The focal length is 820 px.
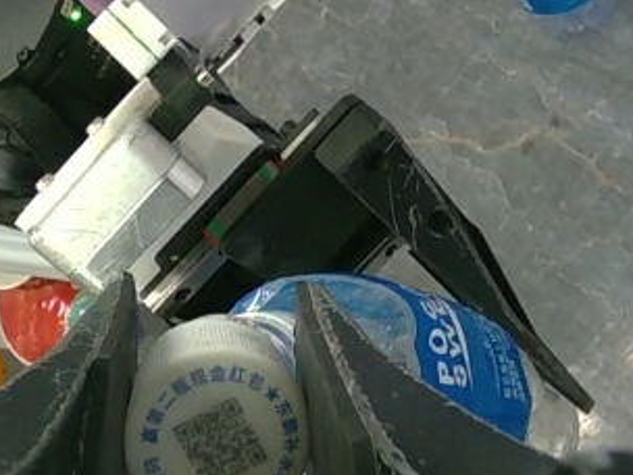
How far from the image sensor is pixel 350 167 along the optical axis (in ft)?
0.758

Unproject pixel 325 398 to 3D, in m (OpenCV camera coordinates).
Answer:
(0.001, 0.018, 0.093)

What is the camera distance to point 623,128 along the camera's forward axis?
55.4 cm

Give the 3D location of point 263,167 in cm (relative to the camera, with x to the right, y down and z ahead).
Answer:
(-1.6, -2.1, 24.1)

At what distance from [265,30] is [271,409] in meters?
0.677

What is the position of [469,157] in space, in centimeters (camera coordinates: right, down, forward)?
(11.0, -5.9, 60.6)

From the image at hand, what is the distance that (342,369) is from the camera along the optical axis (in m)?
0.102

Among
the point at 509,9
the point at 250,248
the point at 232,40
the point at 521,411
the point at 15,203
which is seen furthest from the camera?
the point at 232,40

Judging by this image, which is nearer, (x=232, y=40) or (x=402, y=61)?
(x=402, y=61)

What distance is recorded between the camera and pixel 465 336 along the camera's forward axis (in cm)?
19.2

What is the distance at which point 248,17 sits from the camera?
799 millimetres

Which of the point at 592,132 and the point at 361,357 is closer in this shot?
the point at 361,357

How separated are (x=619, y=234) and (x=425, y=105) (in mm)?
178

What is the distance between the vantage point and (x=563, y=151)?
571 millimetres

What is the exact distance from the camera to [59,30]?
0.247 metres

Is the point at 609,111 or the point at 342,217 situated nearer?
the point at 342,217

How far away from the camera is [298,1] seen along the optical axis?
2.436ft

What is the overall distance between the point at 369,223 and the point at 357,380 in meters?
0.183

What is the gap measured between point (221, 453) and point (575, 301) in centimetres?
46.1

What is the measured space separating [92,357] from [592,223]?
0.490 m

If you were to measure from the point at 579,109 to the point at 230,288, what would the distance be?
1.275 feet

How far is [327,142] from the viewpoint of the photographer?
23.4 cm

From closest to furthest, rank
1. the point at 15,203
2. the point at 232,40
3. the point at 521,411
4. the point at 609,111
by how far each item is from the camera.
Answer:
the point at 521,411
the point at 15,203
the point at 609,111
the point at 232,40
